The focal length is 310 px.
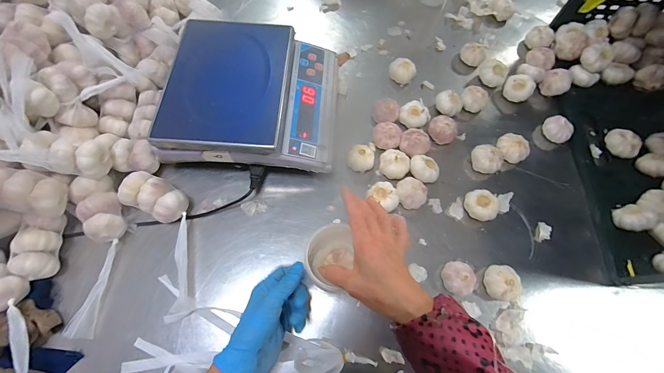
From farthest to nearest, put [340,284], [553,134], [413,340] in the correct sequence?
[553,134] → [340,284] → [413,340]

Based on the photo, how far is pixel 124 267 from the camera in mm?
530

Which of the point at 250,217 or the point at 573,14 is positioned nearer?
the point at 250,217

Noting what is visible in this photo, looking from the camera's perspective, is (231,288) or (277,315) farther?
(231,288)

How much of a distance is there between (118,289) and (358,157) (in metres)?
0.47

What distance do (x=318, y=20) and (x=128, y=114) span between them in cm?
48.4

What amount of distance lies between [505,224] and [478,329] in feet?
1.06

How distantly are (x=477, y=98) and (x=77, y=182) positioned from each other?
768 millimetres

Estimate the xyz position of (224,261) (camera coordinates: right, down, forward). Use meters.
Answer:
(-0.186, 0.129, 0.535)

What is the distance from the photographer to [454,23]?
2.530 ft

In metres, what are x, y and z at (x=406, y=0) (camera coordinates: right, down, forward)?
(0.192, -0.477, 0.791)

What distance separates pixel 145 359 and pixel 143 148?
0.34m

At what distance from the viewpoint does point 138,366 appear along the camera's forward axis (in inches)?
18.42

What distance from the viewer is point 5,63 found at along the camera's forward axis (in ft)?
1.52

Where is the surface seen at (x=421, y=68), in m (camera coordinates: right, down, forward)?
(0.208, -0.276, 0.720)

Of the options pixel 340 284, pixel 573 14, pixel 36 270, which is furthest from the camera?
pixel 573 14

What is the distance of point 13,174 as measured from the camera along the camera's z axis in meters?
0.47

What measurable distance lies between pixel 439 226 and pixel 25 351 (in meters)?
0.67

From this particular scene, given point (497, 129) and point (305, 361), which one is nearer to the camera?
point (305, 361)

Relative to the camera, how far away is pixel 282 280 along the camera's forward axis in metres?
0.40

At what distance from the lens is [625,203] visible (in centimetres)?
60.9

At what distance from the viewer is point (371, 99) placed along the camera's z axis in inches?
26.66

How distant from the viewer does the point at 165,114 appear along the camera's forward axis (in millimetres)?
513
